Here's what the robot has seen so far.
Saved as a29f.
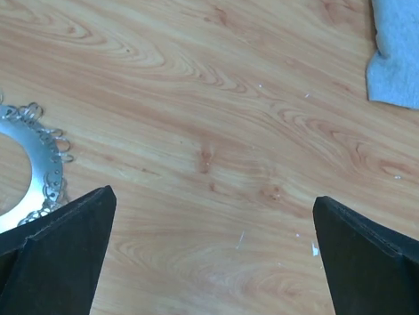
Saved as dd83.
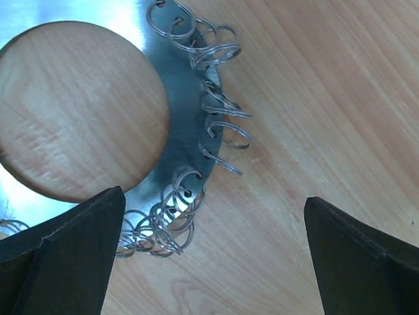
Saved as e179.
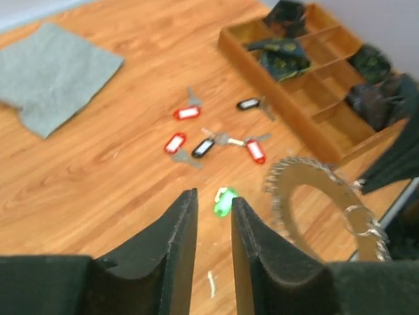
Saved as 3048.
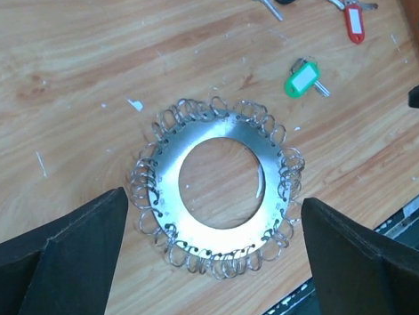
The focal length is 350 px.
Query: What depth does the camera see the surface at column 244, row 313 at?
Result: 31.8 centimeters.
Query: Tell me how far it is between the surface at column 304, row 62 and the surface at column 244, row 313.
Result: Around 26.4 centimeters.
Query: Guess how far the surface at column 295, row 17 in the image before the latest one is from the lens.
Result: Roughly 68.5 centimeters from the viewpoint.
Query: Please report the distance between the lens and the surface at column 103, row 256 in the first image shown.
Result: Looks like 13.9 centimeters.
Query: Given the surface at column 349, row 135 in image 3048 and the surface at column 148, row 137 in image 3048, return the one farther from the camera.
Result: The surface at column 349, row 135 in image 3048, by depth.
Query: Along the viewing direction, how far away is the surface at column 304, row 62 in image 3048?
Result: Estimated at 37.6 centimeters.
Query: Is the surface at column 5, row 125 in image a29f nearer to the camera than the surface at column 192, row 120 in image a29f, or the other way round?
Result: The surface at column 5, row 125 in image a29f is closer.
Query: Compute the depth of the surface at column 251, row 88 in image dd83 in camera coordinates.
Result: Roughly 17.4 centimeters from the viewpoint.
